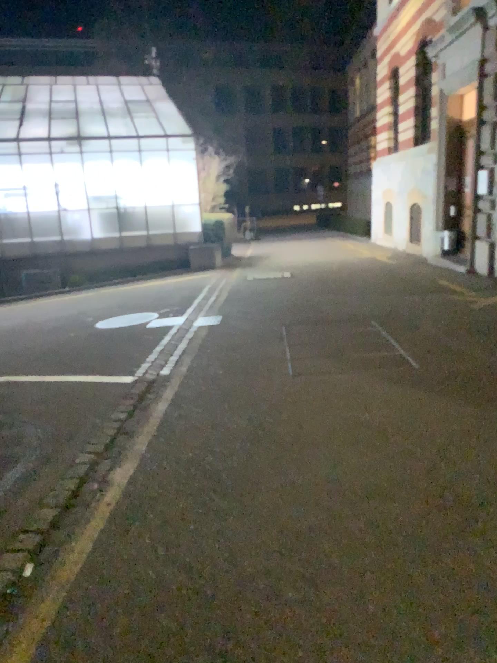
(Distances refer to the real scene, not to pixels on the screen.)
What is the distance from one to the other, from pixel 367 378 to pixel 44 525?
9.40 ft

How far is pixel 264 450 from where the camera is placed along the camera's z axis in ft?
11.4

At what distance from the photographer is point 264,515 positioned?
272cm

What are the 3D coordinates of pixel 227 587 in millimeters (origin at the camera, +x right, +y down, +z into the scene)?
(-80, 1071, 2219)

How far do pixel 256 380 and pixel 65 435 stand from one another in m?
1.72

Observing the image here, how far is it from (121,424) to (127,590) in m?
1.95

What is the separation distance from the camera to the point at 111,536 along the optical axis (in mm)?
2662

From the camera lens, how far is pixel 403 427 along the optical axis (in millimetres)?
3641

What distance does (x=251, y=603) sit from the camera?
2.12 metres

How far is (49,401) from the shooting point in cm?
463

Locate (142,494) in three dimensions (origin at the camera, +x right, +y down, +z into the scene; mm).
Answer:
(-585, 949, 3041)

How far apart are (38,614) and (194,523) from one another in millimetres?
803

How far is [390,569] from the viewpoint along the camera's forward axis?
7.34 feet

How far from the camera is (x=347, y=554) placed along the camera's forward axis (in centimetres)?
236

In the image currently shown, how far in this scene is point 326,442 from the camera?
3512 millimetres

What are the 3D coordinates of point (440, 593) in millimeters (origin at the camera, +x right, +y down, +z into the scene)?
(736, 1027, 2086)

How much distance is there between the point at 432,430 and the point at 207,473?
1494mm
